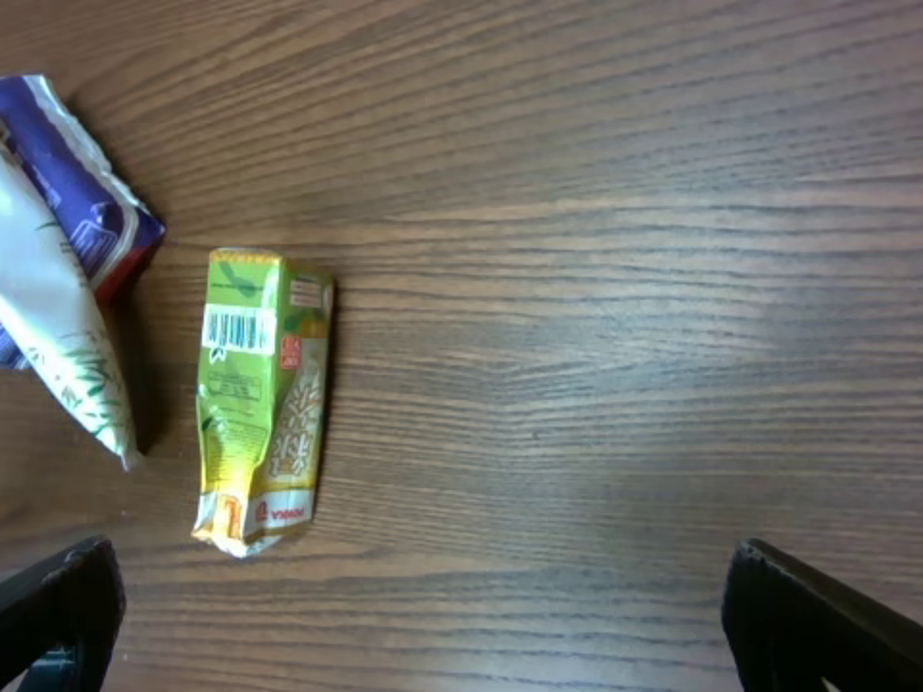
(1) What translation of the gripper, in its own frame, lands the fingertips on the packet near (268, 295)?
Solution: 67 millimeters to the left, 22 millimeters down, 183 millimeters forward
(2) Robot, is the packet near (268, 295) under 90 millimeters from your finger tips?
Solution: no
